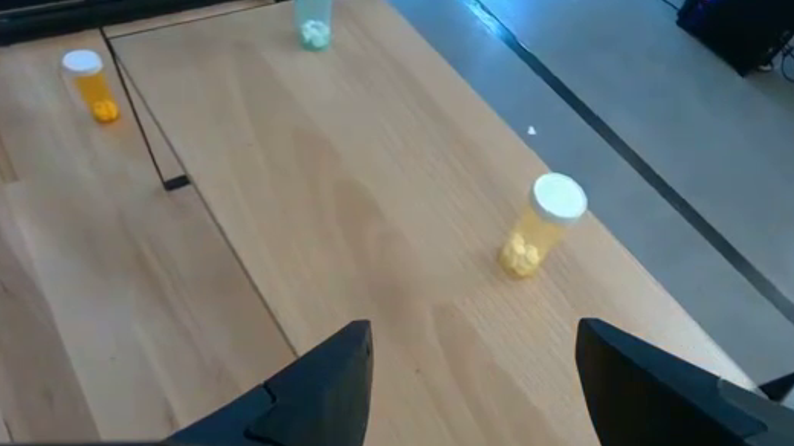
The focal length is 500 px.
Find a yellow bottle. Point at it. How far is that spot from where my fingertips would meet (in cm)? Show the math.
Where the fingertips would meet: at (482, 338), depth ≈ 10.9 cm
Yellow bottle: at (536, 223), depth ≈ 24.0 cm
Forward = object depth - fingertip depth = 24.0 - 10.9 = 13.1 cm
Right of the fingertips ≈ 3.9 cm
Down from the fingertips ≈ -3.3 cm
Distance = √(forward² + right² + down²) = √(13.1² + 3.9² + (-3.3)²) = 14.1 cm
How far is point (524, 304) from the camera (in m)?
0.272
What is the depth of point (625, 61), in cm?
221.0
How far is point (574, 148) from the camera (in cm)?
184.8
